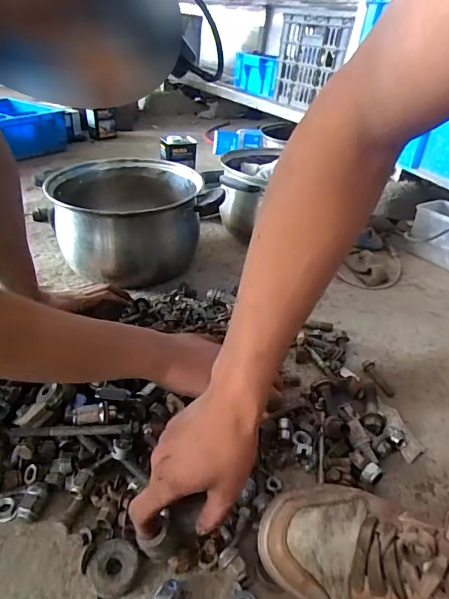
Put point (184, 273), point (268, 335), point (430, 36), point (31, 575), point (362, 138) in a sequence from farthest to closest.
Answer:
point (184, 273)
point (31, 575)
point (268, 335)
point (362, 138)
point (430, 36)

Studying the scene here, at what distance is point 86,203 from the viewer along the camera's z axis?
33.81 inches

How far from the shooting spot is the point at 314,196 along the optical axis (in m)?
0.277

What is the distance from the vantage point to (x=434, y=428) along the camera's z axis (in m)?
0.529

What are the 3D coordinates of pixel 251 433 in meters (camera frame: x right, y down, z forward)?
(0.021, 0.105, 0.329)

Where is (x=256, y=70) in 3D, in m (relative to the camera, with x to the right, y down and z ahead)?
(0.127, -0.916, 1.672)

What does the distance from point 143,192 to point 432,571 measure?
0.802 metres

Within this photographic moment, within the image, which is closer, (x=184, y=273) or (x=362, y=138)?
(x=362, y=138)

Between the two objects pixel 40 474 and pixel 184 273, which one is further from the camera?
pixel 184 273

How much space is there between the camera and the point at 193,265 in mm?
834

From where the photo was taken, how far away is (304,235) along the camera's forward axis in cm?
28.7

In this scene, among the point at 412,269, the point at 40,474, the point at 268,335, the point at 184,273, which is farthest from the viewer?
the point at 412,269

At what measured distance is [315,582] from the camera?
32.8 cm

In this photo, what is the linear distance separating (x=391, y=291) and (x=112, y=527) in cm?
63.2

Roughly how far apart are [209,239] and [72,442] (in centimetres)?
58.7

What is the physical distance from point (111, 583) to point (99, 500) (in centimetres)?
7.7

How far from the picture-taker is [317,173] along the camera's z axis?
27.1 centimetres

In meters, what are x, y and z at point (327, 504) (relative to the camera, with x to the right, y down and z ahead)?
(0.090, 0.177, 0.363)

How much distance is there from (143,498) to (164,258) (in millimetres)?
467

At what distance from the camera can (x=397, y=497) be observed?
0.448 metres

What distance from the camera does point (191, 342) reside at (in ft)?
1.597

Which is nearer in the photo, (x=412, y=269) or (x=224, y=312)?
(x=224, y=312)

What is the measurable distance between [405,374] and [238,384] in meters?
0.388
